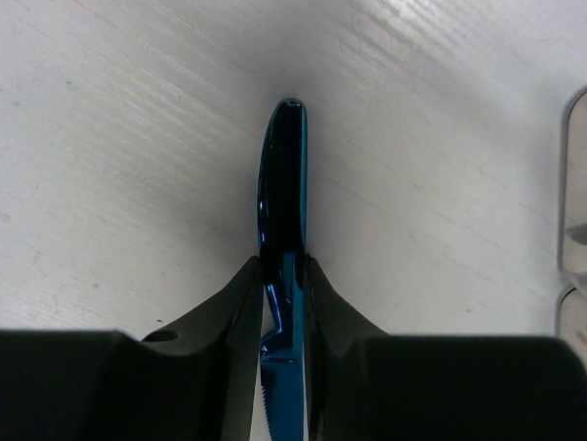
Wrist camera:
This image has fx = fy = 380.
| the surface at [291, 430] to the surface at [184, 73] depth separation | 2.0 inches |
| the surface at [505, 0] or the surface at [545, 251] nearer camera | the surface at [505, 0] |
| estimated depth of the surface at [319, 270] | 5.1 inches |
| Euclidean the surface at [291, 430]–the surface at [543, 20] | 6.9 inches |
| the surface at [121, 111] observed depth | 4.8 inches |
